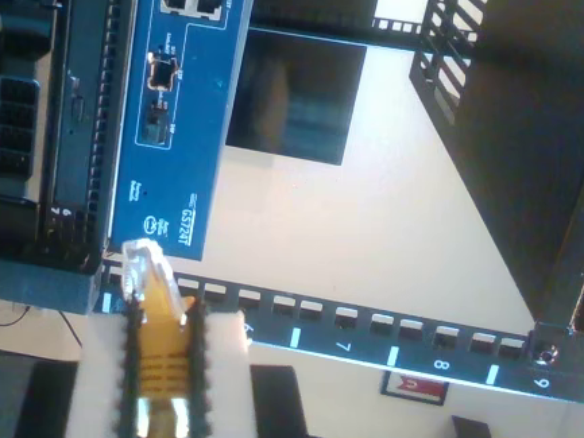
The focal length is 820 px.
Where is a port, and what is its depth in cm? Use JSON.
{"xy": [165, 65], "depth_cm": 34.9}
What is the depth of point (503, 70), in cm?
47.1
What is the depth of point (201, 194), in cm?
37.0
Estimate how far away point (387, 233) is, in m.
3.013
